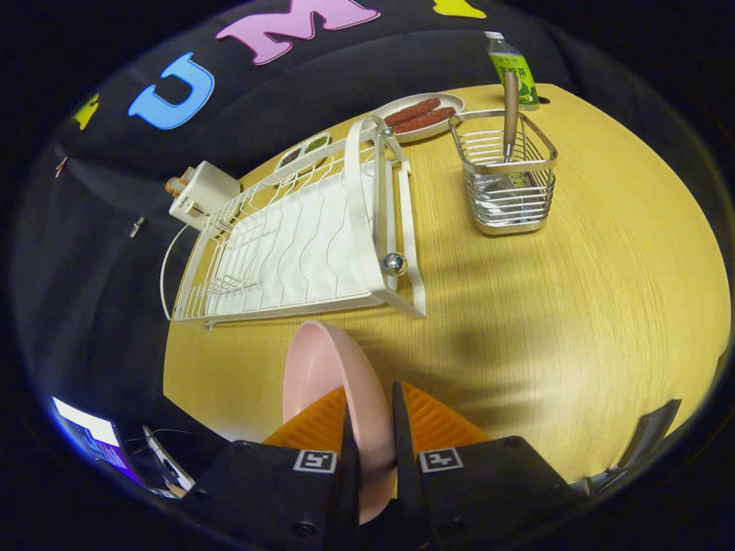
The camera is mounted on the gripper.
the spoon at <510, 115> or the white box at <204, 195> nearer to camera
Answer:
The spoon is closer.
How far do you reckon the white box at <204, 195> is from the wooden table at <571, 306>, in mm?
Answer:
652mm or so.
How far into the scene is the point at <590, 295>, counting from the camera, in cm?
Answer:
The point at <590, 295> sits about 14.7cm away.
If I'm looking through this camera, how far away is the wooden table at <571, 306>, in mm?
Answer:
154mm.
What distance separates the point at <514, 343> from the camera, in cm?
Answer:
Roughly 16.9cm from the viewpoint.
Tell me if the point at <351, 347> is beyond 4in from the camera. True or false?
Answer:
True.
